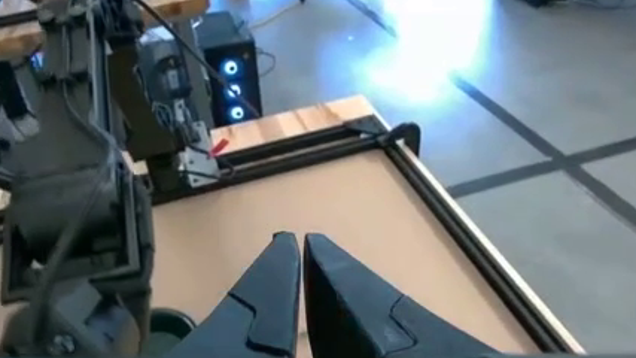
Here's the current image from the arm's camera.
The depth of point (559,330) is 0.559 metres.
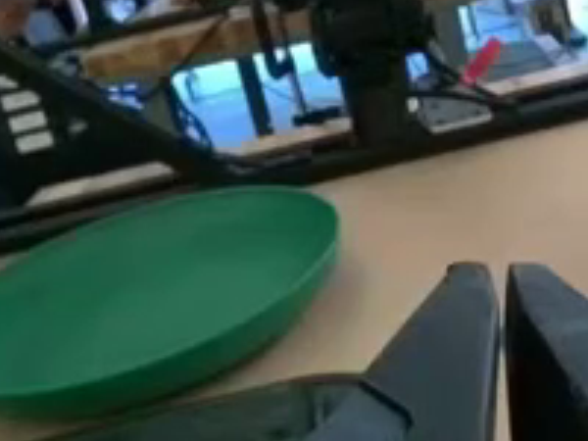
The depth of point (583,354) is 0.080 metres.
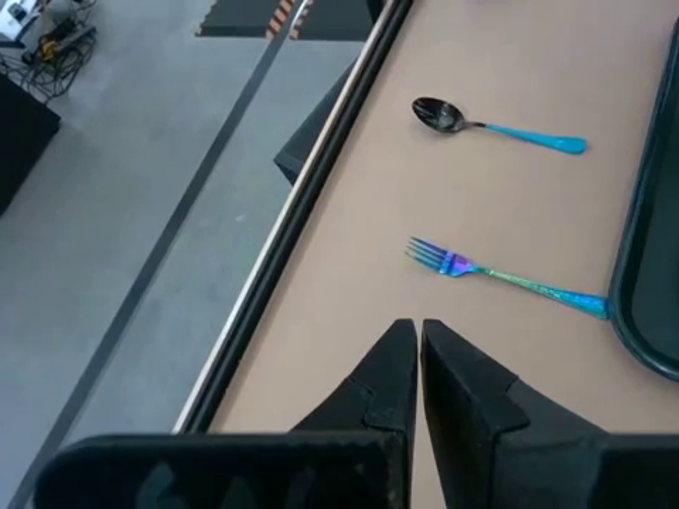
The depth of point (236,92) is 2.172 metres.
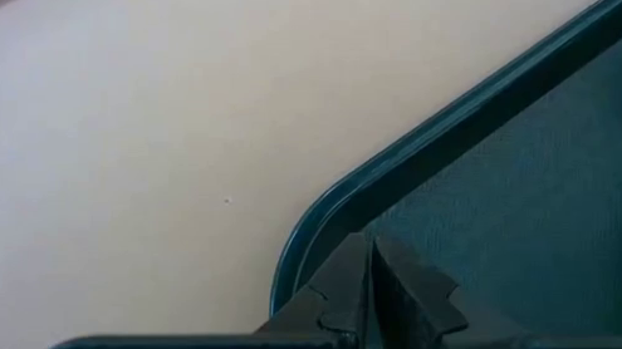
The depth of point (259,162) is 0.202 metres.
